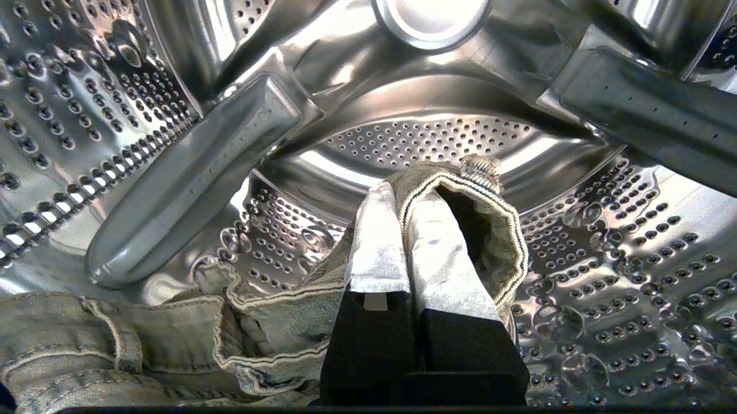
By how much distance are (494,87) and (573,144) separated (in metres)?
0.130

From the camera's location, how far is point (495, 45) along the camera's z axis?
44.4 cm

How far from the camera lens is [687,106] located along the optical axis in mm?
346

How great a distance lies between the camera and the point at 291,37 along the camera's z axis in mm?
449

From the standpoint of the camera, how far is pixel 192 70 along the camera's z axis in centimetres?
42.0

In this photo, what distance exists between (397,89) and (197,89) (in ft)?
0.798

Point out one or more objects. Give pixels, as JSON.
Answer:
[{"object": "denim clothes", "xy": [277, 322]}]

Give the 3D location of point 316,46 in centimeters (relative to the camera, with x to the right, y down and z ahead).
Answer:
(-6.4, -19.6, 45.4)

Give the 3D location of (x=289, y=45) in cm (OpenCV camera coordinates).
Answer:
(-9.8, -19.8, 45.5)

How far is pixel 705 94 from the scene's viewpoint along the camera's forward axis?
34.2 cm

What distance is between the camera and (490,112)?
50.6 cm

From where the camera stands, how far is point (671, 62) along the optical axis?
392mm

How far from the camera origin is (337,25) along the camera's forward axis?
439mm
